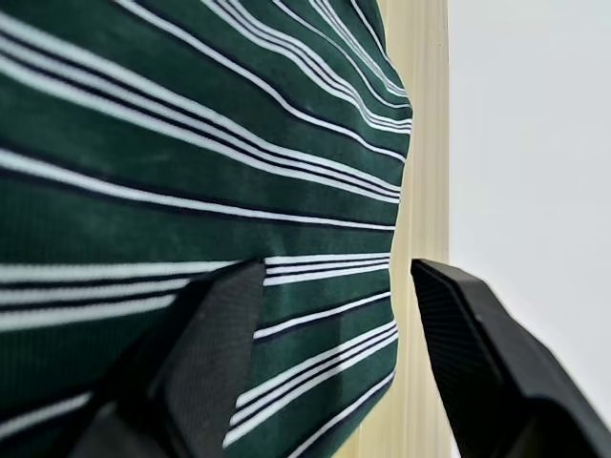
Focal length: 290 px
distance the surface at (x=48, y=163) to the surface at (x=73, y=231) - 0.016 m
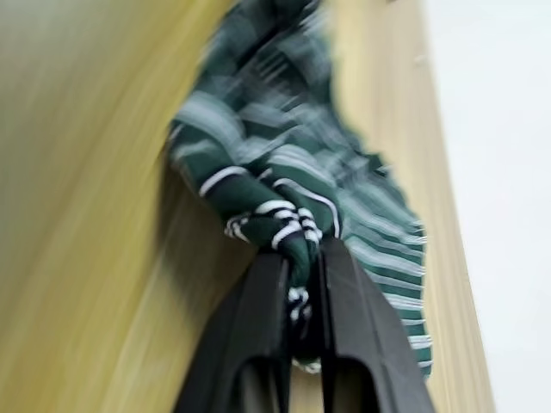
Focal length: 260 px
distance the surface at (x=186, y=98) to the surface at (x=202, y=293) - 0.101 m
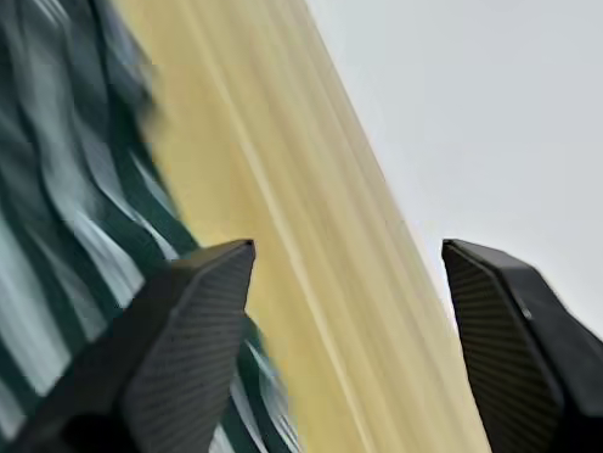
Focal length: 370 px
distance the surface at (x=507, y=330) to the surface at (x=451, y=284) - 0.029 m
